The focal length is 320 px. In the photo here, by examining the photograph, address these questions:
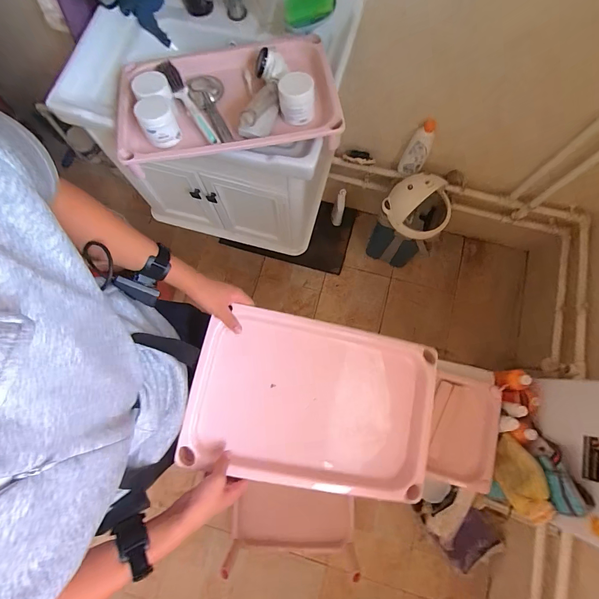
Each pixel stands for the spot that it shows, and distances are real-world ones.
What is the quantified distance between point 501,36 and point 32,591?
121.9cm

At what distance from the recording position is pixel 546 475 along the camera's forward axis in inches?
30.29

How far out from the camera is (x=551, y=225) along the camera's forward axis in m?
1.254

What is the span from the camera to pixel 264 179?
74.6 cm

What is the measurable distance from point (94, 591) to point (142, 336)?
29.6 centimetres

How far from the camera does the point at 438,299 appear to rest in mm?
1479

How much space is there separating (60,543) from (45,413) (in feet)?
0.357

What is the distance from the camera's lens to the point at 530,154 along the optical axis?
1.021 meters

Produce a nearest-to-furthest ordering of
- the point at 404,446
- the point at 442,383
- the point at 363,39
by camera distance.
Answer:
the point at 404,446
the point at 363,39
the point at 442,383

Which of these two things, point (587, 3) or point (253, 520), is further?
point (253, 520)

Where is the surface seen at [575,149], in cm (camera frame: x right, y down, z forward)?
(79.2, -43.0, 93.1)

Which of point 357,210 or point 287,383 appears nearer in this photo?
point 287,383

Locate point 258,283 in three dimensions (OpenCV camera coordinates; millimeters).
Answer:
(-197, -75, 1553)

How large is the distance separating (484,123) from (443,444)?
0.966m

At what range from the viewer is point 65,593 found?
36.0 centimetres

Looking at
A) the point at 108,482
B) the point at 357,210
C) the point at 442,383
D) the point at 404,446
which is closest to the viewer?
the point at 108,482

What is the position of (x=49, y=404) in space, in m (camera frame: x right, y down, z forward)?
(-0.171, 0.072, 0.222)

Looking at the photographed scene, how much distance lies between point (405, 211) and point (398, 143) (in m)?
0.244

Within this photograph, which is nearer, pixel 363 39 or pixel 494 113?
pixel 363 39

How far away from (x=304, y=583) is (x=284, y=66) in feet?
5.419

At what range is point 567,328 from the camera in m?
1.114

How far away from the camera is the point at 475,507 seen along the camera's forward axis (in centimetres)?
122.4

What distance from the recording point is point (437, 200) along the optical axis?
46.90 inches
